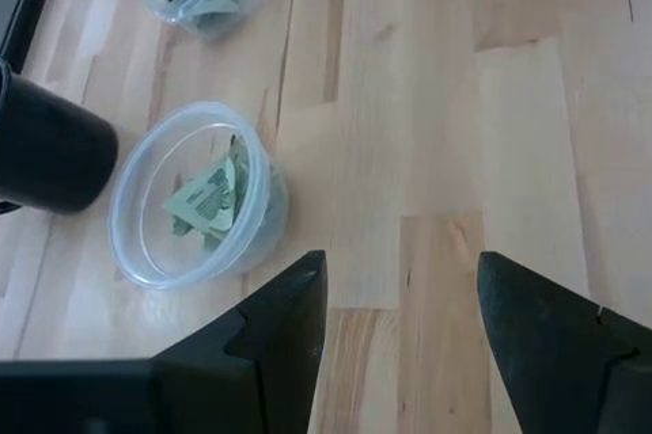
the black cup located at (7, 149) L/R: Left.
end effector to the black cup located at (7, 149) axial: 182 millimeters.
